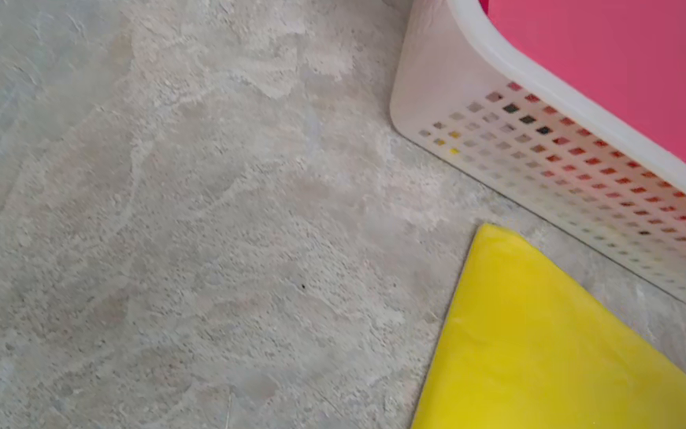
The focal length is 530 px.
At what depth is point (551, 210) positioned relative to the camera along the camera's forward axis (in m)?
0.351

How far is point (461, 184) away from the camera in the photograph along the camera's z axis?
0.344m

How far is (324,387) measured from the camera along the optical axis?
0.255 m

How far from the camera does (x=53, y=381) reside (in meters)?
0.196

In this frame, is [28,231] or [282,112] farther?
[282,112]

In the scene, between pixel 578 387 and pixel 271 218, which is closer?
pixel 271 218

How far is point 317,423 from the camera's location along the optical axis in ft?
0.813

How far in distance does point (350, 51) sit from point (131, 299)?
0.198 meters

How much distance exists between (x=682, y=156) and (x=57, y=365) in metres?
0.301

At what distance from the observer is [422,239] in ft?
1.031

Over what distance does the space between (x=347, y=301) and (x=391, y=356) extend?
3.4 centimetres

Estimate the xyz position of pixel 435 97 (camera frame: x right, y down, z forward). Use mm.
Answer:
(45, -56, 285)

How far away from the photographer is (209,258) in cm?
24.6

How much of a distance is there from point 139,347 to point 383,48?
0.765 ft

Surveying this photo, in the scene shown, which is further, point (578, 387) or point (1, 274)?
point (578, 387)

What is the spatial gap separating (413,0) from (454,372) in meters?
0.236

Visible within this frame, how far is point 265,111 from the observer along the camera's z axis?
0.289m

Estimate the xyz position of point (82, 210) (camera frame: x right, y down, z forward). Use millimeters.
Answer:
(-118, -1, 222)

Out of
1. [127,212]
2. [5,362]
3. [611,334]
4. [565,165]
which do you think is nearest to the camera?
[5,362]

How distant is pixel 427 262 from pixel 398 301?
1.22 inches

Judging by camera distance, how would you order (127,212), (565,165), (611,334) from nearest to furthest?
(127,212)
(565,165)
(611,334)

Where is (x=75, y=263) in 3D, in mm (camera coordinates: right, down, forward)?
(-117, 20, 214)

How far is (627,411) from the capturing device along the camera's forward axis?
0.330 m
